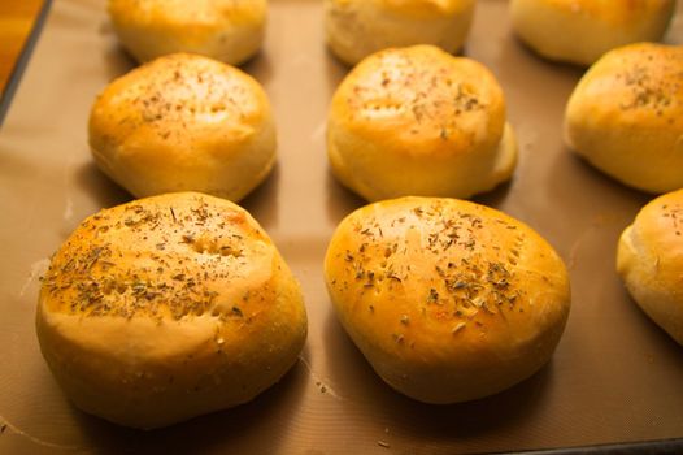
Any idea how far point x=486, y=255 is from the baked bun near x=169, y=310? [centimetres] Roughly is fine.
About 10 centimetres.
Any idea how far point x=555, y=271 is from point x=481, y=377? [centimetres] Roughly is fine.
About 5 centimetres.
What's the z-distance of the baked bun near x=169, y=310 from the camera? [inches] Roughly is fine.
It's about 12 inches away.
